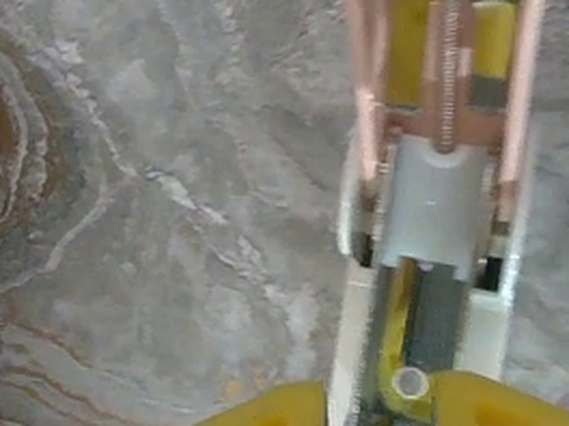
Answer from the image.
> How far from the camera would you say point (128,315) is? Roughly is fine. Say it as you would aloud.
sixteen centimetres
> Compare the depth of point (279,332) and the stapler @ (438,233); which is closer to the camera?
the stapler @ (438,233)
> Which of these is closer to the viewer: point (516,164) or point (490,9)?
point (490,9)
